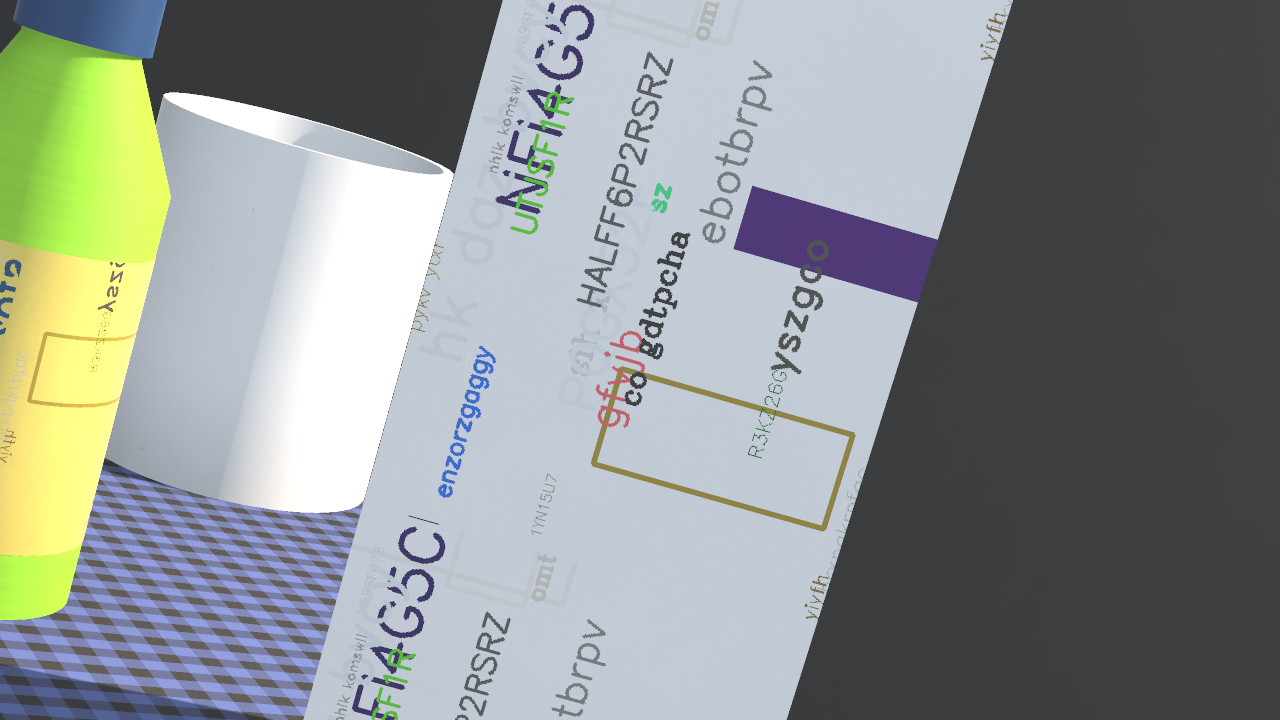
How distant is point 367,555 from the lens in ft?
0.971

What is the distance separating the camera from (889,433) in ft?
9.280

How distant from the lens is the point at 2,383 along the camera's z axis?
1.498 feet

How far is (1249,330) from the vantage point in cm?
264.9

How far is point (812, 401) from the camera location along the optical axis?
0.961ft

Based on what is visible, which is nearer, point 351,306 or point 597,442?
point 597,442

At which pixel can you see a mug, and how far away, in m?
[275,306], 0.602 m

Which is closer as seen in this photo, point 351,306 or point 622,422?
point 622,422

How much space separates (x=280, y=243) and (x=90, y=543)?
10.4 centimetres

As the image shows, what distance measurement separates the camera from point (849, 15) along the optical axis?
0.934 ft

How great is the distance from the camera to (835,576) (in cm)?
286.4

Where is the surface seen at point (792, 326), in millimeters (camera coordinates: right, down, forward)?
(20, -4, 291)

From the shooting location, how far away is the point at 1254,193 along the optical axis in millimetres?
2641

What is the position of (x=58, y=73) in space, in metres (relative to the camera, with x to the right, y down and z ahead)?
(-0.122, -0.060, 0.456)

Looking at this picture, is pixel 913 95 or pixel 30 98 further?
pixel 30 98

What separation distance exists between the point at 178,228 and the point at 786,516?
348 mm

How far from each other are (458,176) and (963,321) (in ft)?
8.320

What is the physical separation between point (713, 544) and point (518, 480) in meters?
0.028
